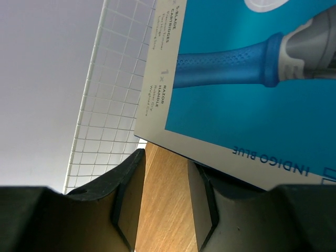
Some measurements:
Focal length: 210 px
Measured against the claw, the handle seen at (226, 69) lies right.
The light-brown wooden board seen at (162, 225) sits 0.072 meters from the gripper's fingertips.
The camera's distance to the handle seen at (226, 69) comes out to 0.094 meters.
